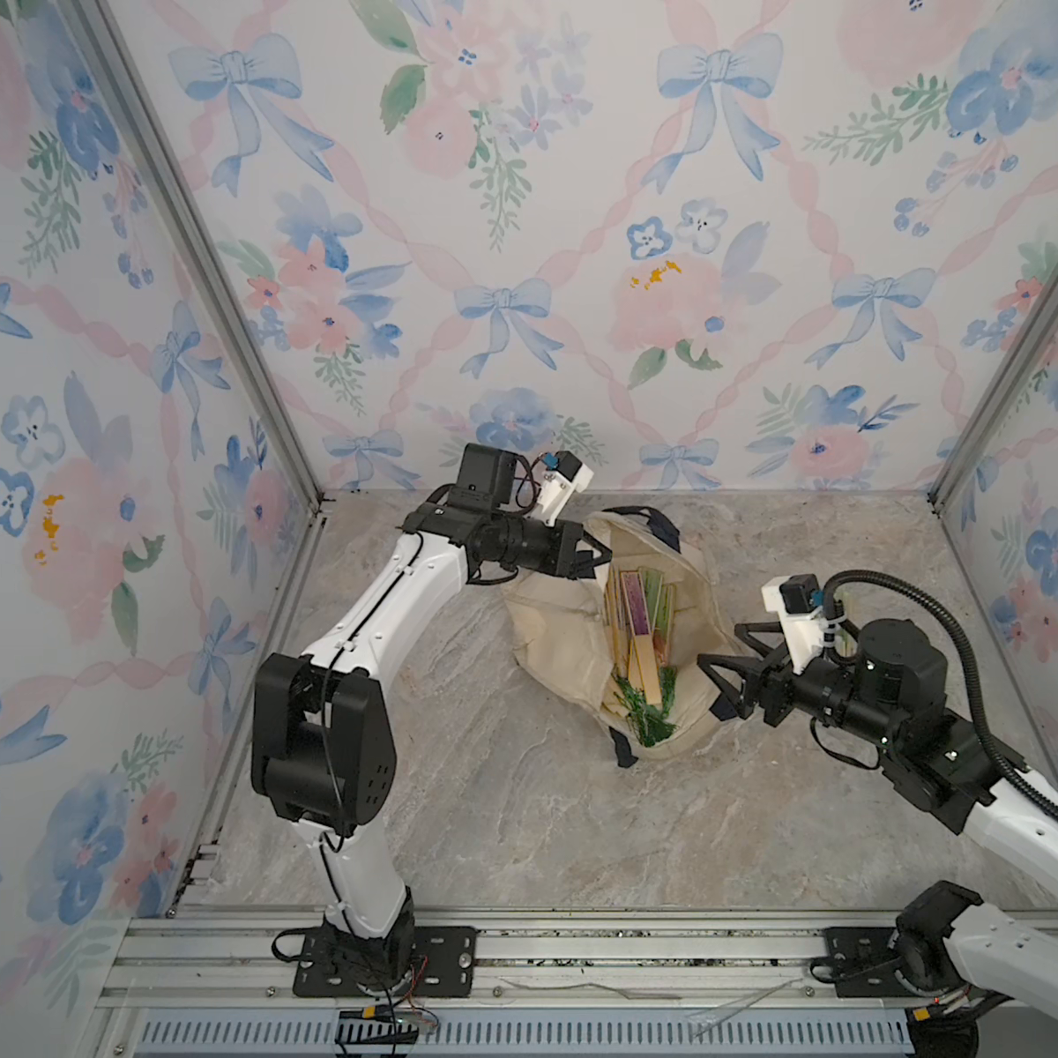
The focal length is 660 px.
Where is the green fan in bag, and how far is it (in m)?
(652, 722), 0.922 m
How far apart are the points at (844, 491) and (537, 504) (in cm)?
74.3
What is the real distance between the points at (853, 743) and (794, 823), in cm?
15.2
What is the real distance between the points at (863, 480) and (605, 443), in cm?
50.2
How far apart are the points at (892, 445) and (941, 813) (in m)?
0.81
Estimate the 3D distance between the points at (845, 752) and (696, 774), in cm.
21.3
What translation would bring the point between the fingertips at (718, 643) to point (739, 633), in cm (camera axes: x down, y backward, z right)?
-0.8, -2.3, 2.9
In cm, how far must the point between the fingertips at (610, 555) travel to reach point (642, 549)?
4.1
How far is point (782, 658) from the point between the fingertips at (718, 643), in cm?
9.3
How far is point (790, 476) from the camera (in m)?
1.25
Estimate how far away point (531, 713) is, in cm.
96.2
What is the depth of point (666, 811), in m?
0.87
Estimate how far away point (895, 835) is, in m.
0.85
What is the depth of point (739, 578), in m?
1.12
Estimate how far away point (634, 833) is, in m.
0.85
